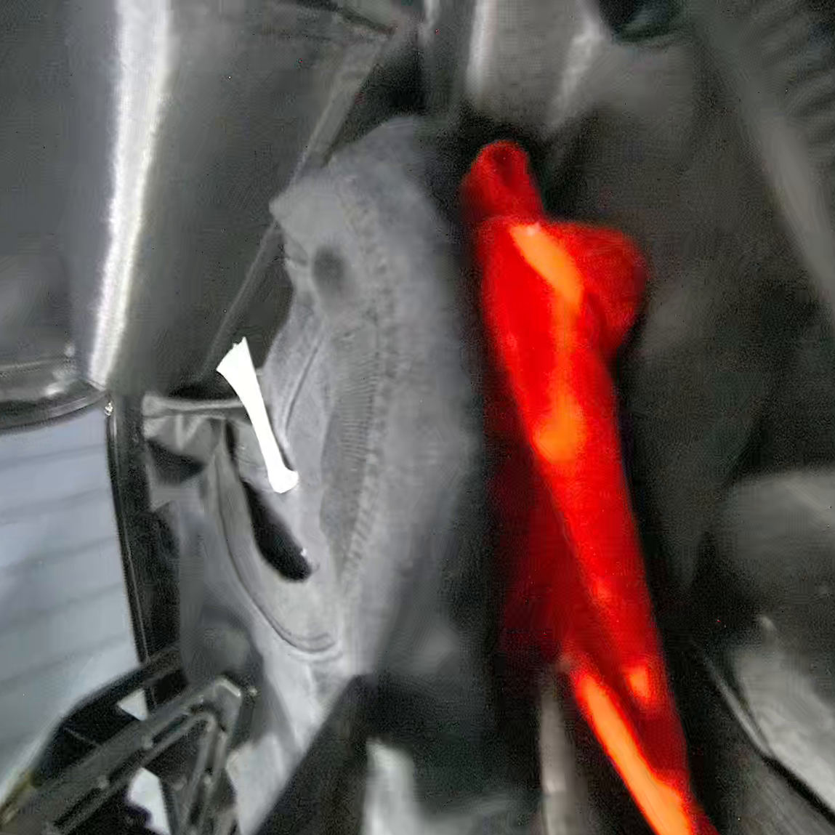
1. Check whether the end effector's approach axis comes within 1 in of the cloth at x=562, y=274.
No
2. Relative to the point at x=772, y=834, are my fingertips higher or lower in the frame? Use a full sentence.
In the frame, the fingertips appear higher than the point at x=772, y=834.
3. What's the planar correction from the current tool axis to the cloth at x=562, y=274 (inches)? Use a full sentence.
Move the gripper 0.8 in to the right and 2.8 in up.
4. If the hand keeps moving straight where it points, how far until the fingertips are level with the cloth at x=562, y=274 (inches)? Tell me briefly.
1.0 in from the fingertips.
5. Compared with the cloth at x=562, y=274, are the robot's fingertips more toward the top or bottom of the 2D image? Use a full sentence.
The robot's fingertips are closer to the bottom edge than the cloth at x=562, y=274.
